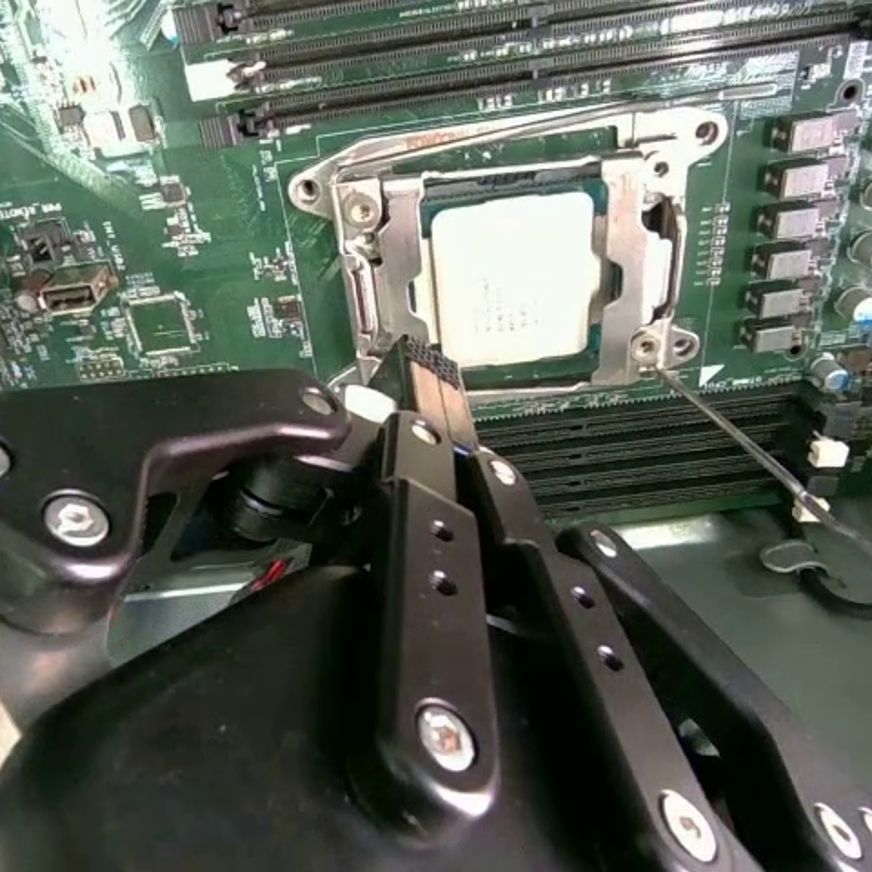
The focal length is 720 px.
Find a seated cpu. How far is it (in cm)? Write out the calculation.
Position in the image: (511, 264)
Edges: (431, 288), (601, 271)
Apparent size = √((601 − 431)² + (288 − 271)²) = 171 px
Real size ≈ 4.2 cm
Depth = focal length × real size ÷ apparent size = 720 × 4.2 ÷ 171 = 17.7 cm
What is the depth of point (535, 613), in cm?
9.3
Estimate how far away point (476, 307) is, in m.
0.181
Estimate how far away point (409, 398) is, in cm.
13.7
